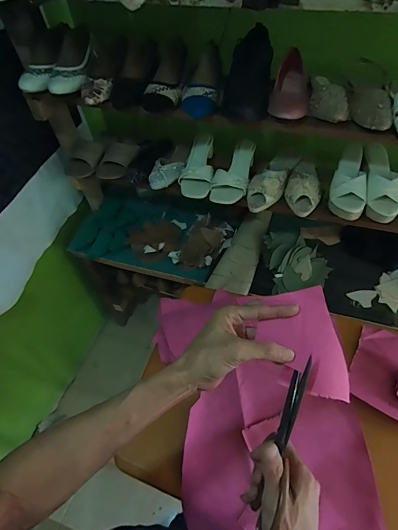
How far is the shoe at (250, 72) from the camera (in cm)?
75.3
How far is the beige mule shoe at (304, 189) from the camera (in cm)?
92.7
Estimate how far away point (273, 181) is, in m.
0.92
